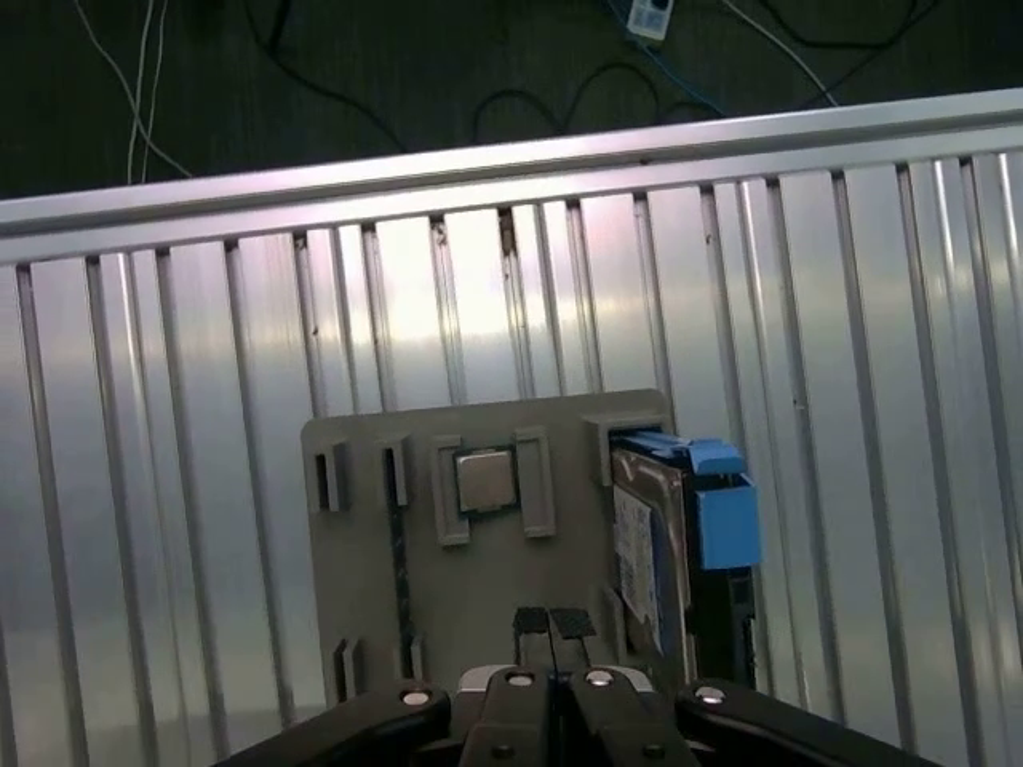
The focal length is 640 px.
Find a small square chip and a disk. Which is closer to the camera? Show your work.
Small square chip: pixel (481, 480), depth ~ 35.0 cm
Disk: pixel (652, 552), depth ~ 25.6 cm
Compare the depths: 25.6 < 35.0
Answer: disk
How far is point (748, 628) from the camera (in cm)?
21.5
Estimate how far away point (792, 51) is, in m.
1.226
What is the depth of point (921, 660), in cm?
37.0
